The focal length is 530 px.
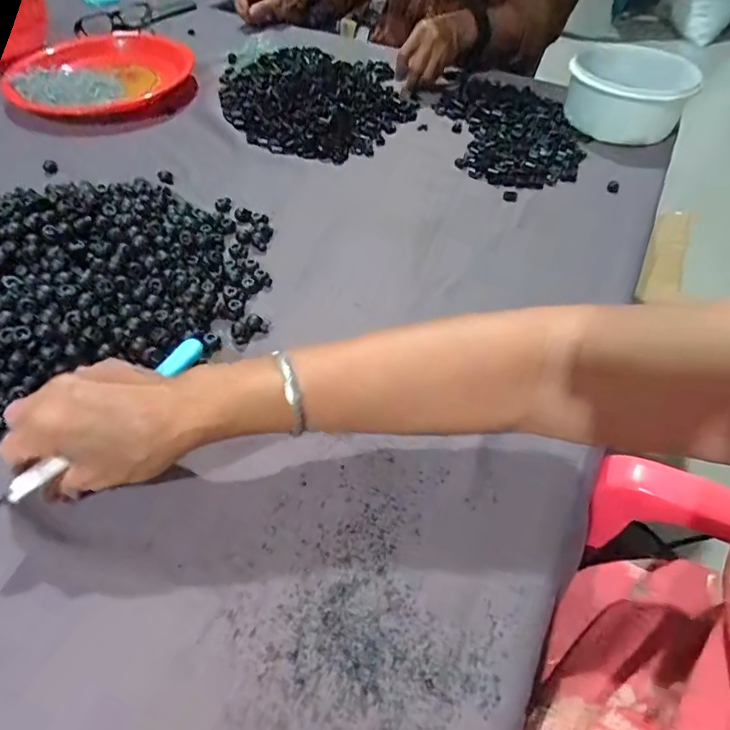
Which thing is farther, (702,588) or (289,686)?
(702,588)

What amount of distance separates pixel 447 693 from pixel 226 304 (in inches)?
13.51

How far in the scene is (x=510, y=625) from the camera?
322mm

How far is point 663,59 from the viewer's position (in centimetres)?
76.3

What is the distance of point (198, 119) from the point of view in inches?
29.12

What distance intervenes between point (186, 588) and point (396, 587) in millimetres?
130

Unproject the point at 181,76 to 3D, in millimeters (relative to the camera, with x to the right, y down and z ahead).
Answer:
(-281, -440, 792)

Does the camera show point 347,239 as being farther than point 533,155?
Yes

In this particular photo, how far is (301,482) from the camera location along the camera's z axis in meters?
0.37

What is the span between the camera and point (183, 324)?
44.3 centimetres

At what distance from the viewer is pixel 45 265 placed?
0.44m

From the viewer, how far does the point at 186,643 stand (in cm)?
30.6

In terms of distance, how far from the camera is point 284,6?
3.187ft

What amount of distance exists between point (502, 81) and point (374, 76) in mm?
198

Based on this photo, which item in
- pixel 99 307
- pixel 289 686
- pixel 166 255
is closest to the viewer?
pixel 289 686

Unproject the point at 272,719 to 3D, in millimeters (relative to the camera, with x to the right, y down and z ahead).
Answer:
(-50, 190, 285)

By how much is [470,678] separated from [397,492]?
118mm

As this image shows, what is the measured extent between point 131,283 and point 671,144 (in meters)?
0.71

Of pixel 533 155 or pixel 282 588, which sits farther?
pixel 533 155

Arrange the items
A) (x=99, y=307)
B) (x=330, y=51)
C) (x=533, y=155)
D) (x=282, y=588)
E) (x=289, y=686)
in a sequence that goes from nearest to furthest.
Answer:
1. (x=289, y=686)
2. (x=282, y=588)
3. (x=99, y=307)
4. (x=533, y=155)
5. (x=330, y=51)

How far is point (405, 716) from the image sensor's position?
0.29m

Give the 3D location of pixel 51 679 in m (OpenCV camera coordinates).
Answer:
(-0.176, 0.176, 0.295)

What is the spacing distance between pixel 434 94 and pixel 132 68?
45.9 centimetres
